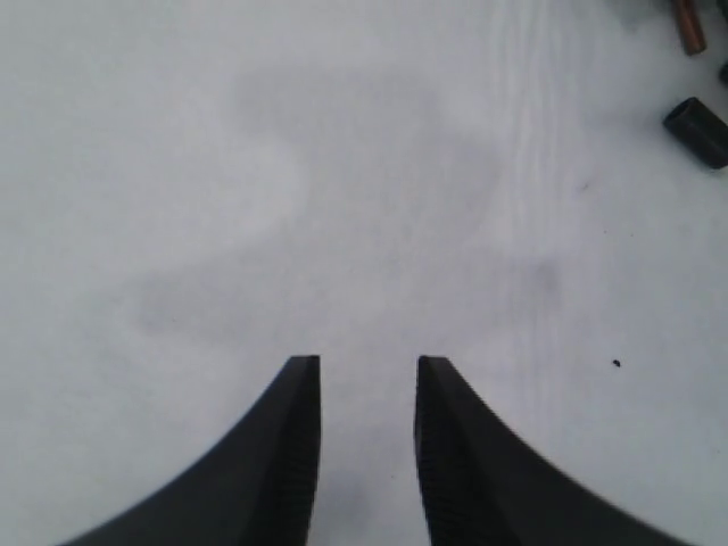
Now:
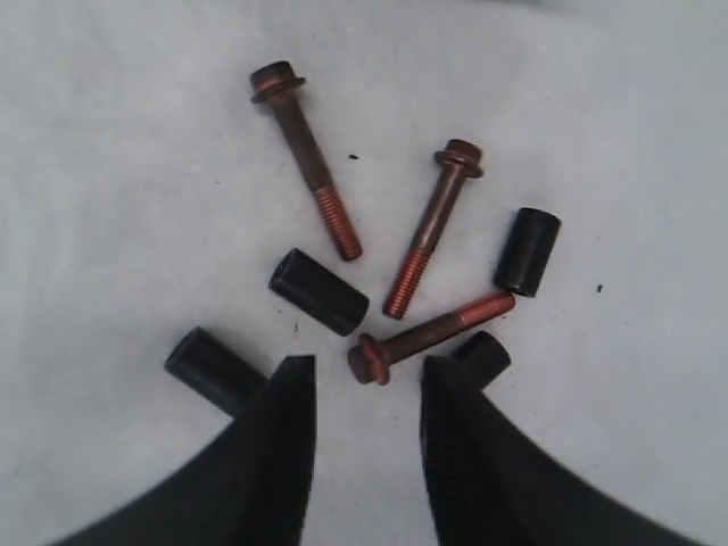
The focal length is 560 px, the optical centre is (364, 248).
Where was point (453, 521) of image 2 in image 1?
on the gripper
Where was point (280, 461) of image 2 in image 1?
on the gripper
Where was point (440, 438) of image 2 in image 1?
on the gripper
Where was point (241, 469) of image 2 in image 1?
on the gripper
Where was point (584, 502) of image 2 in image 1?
on the gripper
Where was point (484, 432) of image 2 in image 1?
on the gripper
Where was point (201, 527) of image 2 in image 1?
on the gripper
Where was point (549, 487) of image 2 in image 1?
on the gripper
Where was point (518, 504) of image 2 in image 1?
on the gripper
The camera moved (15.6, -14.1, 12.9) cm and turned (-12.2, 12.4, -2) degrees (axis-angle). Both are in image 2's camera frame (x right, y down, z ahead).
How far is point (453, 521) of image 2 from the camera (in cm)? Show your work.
In image 1: it moves with the camera, so can't triangulate
Estimated depth ≈ 8.8 cm
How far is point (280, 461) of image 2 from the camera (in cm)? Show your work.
In image 1: it moves with the camera, so can't triangulate
Estimated depth ≈ 8.1 cm
